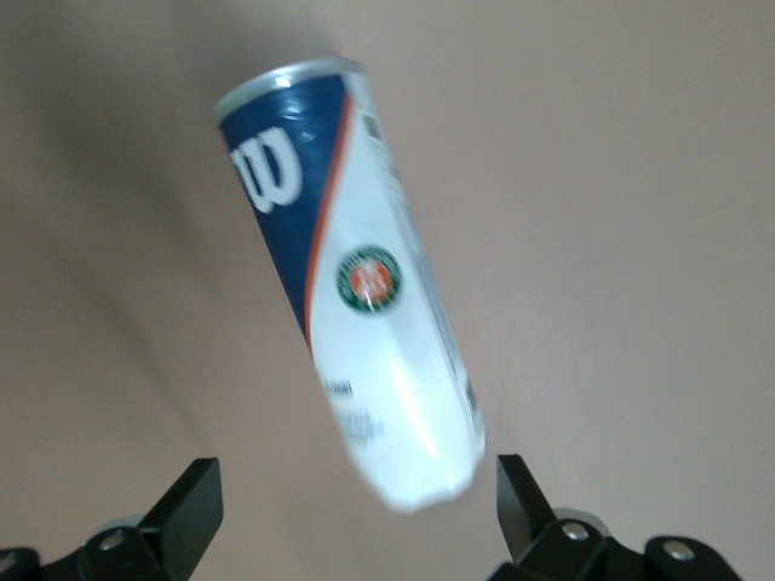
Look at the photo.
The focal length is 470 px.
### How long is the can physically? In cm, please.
Approx. 19.5 cm.

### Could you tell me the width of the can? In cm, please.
Approx. 6.2 cm.

